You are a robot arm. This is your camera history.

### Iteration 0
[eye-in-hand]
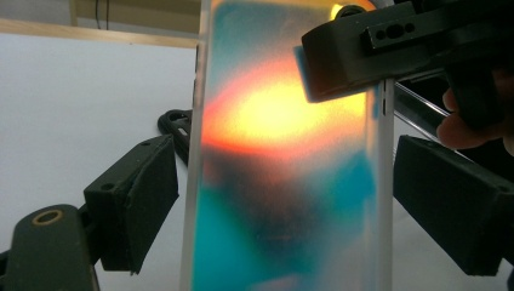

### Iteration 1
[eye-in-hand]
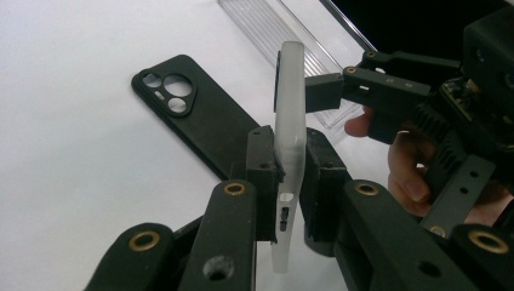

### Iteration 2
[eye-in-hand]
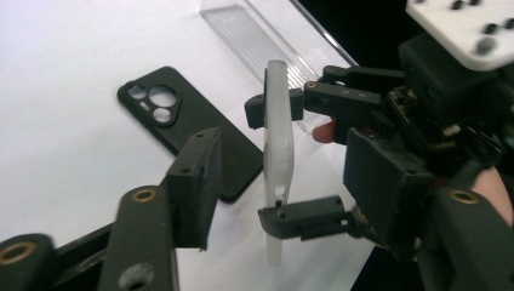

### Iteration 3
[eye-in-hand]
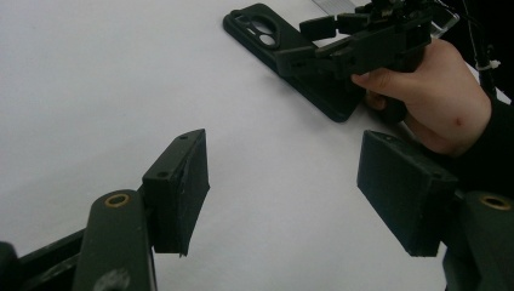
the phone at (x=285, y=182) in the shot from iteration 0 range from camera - 9 centimetres

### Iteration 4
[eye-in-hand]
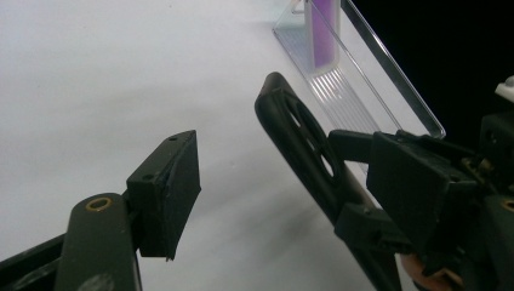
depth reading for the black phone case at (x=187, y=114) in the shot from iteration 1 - 26 centimetres
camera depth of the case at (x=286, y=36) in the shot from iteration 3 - 29 centimetres

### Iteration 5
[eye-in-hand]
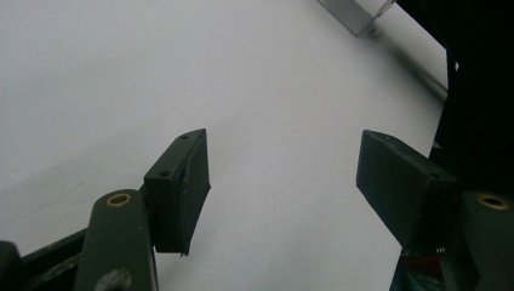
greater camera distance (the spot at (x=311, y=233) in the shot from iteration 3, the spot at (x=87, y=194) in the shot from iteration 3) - the spot at (x=311, y=233) in the shot from iteration 3
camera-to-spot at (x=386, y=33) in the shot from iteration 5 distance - 40 centimetres
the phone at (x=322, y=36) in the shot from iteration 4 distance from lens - 36 centimetres
